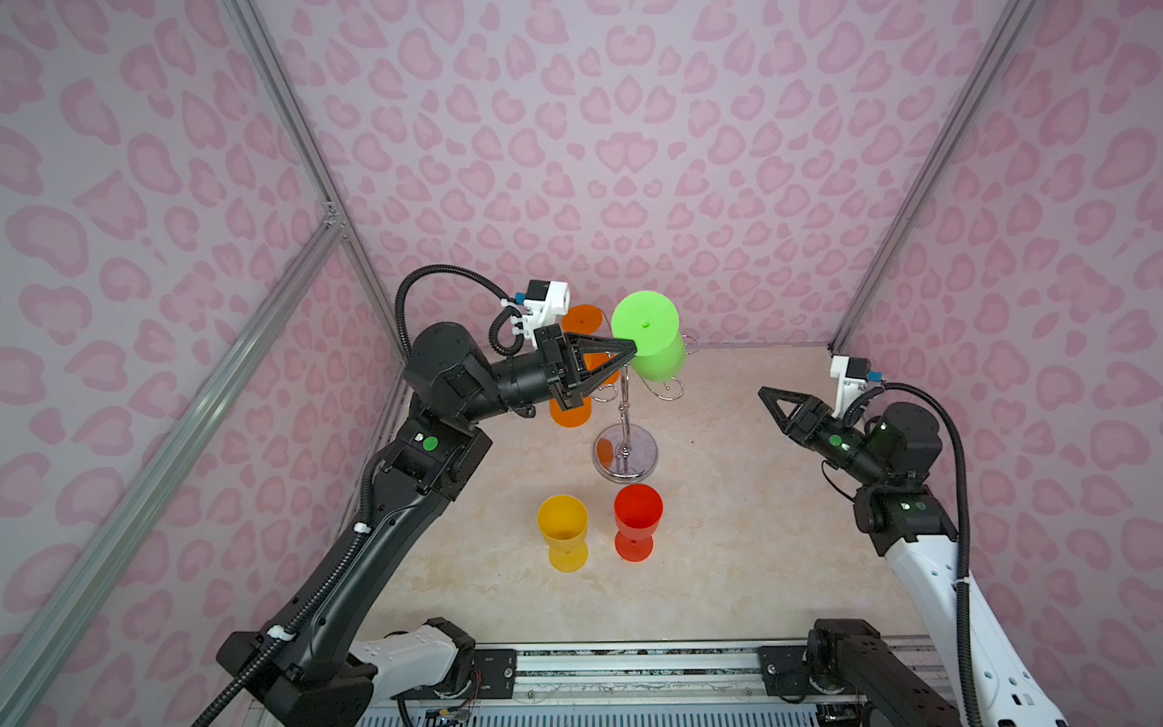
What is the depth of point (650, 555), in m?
0.877
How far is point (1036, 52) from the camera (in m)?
0.707
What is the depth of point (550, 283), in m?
0.523
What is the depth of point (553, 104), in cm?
82.2
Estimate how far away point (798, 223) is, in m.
0.996
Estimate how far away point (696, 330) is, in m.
1.232
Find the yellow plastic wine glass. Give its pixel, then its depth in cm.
(563, 519), 80.8 cm
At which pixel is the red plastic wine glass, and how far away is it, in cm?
(638, 508), 77.1 cm
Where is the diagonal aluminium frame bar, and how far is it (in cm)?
(289, 289), 77.9 cm
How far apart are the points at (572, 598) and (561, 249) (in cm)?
73.5
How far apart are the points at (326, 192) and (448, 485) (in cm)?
75.9
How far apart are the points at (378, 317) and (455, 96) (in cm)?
55.8
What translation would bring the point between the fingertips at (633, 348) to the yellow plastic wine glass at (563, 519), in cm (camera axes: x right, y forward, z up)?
-10.1, 30.3, -27.9
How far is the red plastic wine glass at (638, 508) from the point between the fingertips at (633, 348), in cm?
36.6
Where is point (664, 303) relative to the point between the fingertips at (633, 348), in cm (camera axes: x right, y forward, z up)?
3.4, -0.2, 5.0
